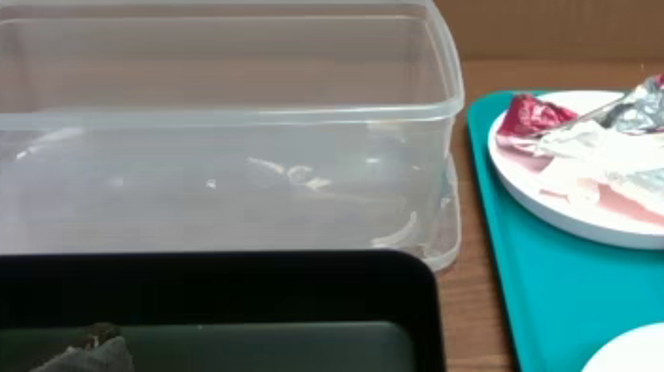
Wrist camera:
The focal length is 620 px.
I want to know how far the spot at (x=434, y=199) is from the camera. I need it in m. Reply in plain English.
It's about 0.335 m away.
Note to self: check how much farther the spot at (x=621, y=152) is from the camera than the spot at (x=430, y=129). I need it in m. Reply in plain English.
Roughly 0.050 m.
Which is closer to where the photo was taken from, the spot at (x=581, y=163) or the spot at (x=661, y=306)? Reply in plain English.
The spot at (x=661, y=306) is the nearer one.
How far away from the viewer does the spot at (x=352, y=169) sit, in m? Reply in plain English.
I'd say 0.319 m.
Not the pixel distance, the real one: how far is the spot at (x=581, y=163) from the spot at (x=621, y=152), in m? Reply in plain English.
The distance is about 0.025 m.
How far apart are the spot at (x=462, y=280) and the spot at (x=434, y=199) in real space, point to point, in m? Reply in plain English.
0.049 m or so.
How far would I have to move to get from the spot at (x=661, y=306) to the spot at (x=430, y=129) in a straight line, in m? Reply in plain English.
Roughly 0.157 m.
